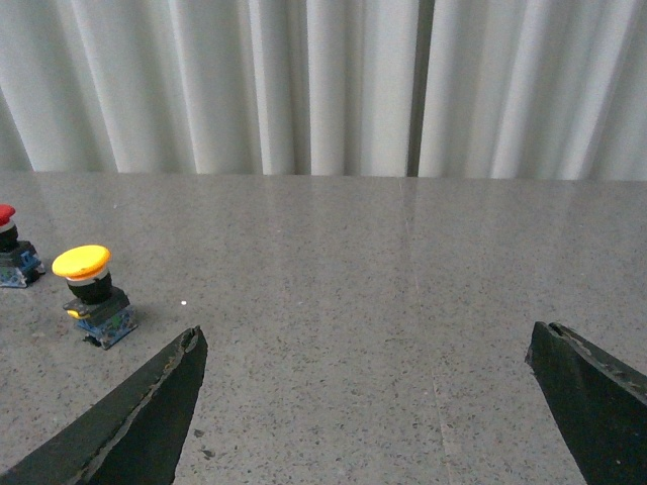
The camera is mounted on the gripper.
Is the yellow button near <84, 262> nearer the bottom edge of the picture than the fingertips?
No.
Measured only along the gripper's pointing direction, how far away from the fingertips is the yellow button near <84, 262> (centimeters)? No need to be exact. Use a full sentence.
Along the tool axis, the yellow button near <84, 262> sits beyond the tool tip by 17 cm.
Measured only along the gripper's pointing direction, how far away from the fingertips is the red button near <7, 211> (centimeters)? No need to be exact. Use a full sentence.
Along the tool axis, the red button near <7, 211> sits beyond the tool tip by 26 cm.
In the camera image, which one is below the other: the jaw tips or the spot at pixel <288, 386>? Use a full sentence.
In the camera image, the spot at pixel <288, 386> is below the jaw tips.
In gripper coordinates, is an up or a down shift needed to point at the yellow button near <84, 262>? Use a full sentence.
In the gripper's own frame, pointing straight at the yellow button near <84, 262> requires the gripper to move down.
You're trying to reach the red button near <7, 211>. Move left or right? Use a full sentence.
With respect to the fingers, the red button near <7, 211> is located on the left.
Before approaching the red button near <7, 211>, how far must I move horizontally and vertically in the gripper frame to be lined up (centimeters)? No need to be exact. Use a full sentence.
The sideways and vertical offset from the gripper's axis to the red button near <7, 211> is 31 cm to the left and 9 cm down.
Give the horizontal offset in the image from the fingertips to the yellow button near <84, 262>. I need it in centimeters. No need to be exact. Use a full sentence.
The left-right offset of the yellow button near <84, 262> with respect to the end effector is 19 cm to the left.
